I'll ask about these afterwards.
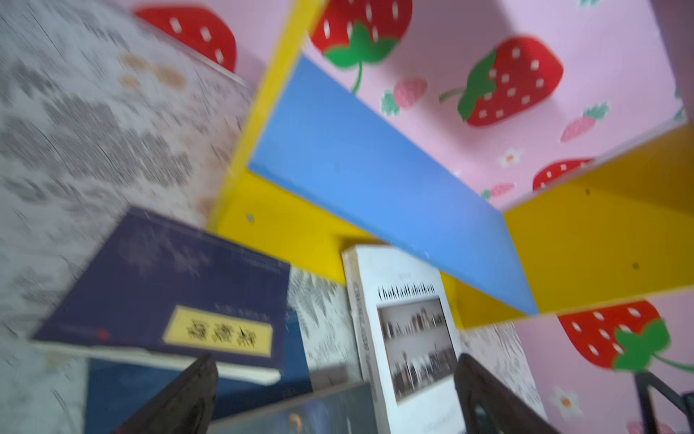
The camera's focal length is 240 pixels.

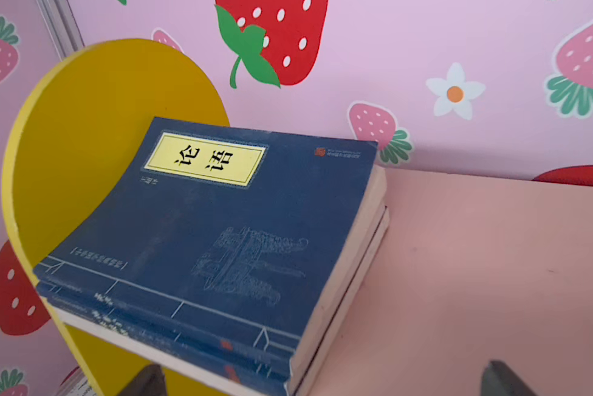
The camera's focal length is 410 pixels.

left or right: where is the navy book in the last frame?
left
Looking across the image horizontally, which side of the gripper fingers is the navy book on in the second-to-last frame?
left
